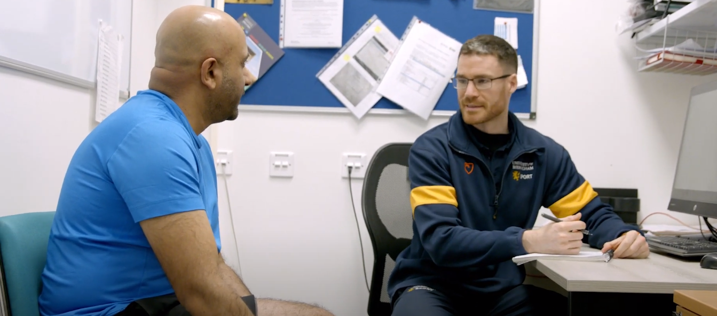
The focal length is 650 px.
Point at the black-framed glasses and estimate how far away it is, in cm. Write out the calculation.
Pixel: (476, 82)
Edge pixels: (453, 84), (512, 74)
Apparent span = √((512 − 453)² + (84 − 74)²) = 60 px
Actual span ≈ 15.8 cm
Depth = focal length × actual span ÷ apparent span = 650 × 15.8 ÷ 60 = 171.2 cm
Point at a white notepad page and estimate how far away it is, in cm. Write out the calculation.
Pixel: (564, 257)
Edge pixels: (512, 259), (609, 255)
Apparent span = √((609 − 512)² + (259 − 255)²) = 97 px
Actual span ≈ 20.7 cm
Depth = focal length × actual span ÷ apparent span = 650 × 20.7 ÷ 97 = 138.7 cm
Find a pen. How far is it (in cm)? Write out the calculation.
Pixel: (559, 221)
Edge pixels: (541, 213), (591, 234)
Apparent span = √((591 − 541)² + (234 − 213)²) = 54 px
Actual span ≈ 12.7 cm
Depth = focal length × actual span ÷ apparent span = 650 × 12.7 ÷ 54 = 152.9 cm
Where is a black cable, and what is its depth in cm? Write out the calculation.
Pixel: (357, 227)
Edge pixels: (347, 167), (370, 292)
Apparent span = √((370 − 347)² + (292 − 167)²) = 127 px
Actual span ≈ 43.0 cm
Depth = focal length × actual span ÷ apparent span = 650 × 43.0 ÷ 127 = 220.1 cm
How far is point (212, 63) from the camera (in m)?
1.346
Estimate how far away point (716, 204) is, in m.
1.515
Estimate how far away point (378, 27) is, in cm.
222.4
